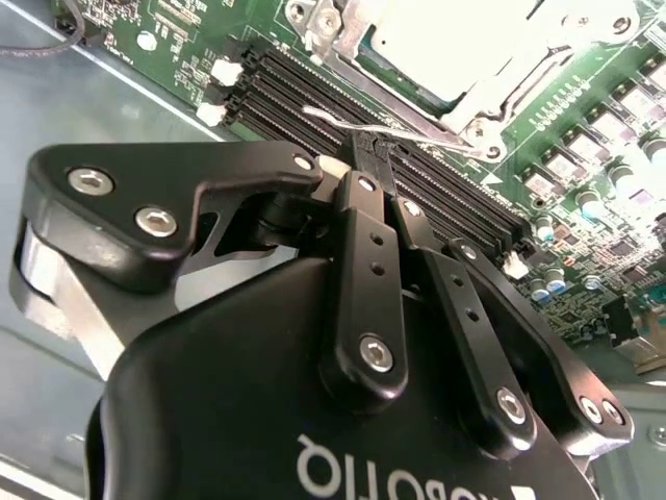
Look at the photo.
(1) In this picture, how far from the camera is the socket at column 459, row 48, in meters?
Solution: 0.142 m
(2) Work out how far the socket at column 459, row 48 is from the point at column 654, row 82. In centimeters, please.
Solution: 6.5 cm
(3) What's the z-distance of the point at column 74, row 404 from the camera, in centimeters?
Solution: 10.4 cm
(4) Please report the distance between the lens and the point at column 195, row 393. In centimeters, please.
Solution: 5.7 cm
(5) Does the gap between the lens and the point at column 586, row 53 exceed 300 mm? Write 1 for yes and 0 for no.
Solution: 0
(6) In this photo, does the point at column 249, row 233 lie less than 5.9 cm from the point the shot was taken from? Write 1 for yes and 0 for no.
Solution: 0
